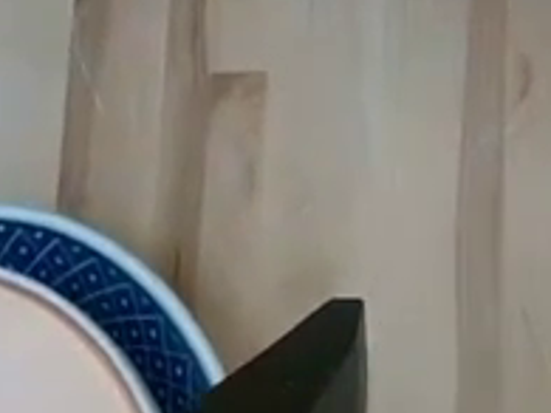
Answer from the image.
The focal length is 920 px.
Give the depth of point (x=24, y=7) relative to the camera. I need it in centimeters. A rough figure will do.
39
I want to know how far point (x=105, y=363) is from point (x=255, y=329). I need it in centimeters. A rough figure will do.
5
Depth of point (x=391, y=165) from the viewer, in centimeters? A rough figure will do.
31
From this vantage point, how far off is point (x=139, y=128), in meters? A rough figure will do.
0.36
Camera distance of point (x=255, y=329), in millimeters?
327
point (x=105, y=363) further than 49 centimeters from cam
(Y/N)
N
